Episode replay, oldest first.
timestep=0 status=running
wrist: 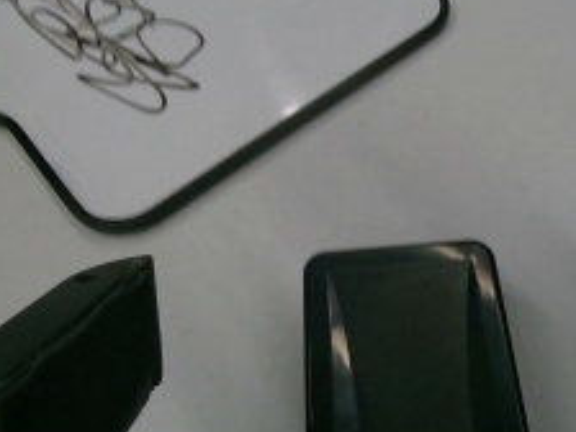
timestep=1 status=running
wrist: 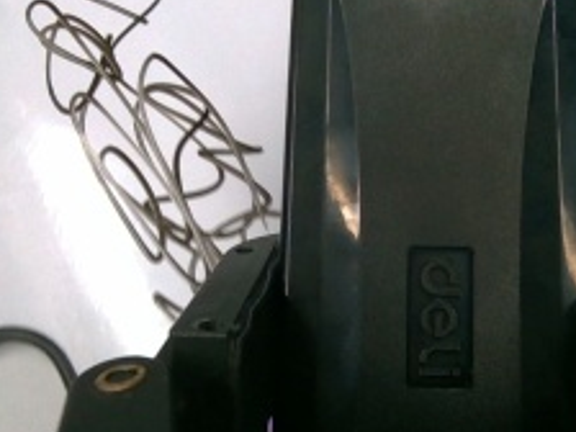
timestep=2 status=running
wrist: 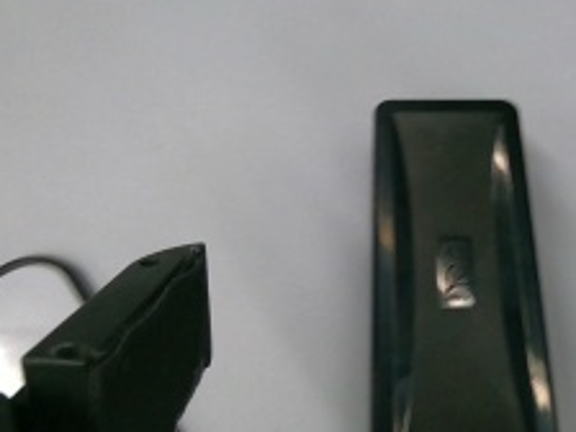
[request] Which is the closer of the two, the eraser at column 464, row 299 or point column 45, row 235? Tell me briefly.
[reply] The eraser at column 464, row 299, it seems.
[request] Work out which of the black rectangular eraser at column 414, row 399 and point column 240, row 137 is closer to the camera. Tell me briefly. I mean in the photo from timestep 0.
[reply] The black rectangular eraser at column 414, row 399 is closest.
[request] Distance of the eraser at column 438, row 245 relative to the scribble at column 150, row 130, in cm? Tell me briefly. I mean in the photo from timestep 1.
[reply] About 11.2 cm apart.
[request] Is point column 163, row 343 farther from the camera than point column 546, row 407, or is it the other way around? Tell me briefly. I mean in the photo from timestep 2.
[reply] It's point column 546, row 407.
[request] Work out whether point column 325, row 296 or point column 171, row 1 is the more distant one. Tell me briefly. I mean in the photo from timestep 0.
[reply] Point column 171, row 1.
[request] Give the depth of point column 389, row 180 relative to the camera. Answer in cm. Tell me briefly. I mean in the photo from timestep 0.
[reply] That's 18.0 cm.
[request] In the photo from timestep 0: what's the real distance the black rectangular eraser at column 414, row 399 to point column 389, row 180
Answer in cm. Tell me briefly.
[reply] The distance is about 8.0 cm.
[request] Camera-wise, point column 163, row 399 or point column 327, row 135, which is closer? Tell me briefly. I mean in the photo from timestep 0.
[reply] Pretty sure it's point column 163, row 399.
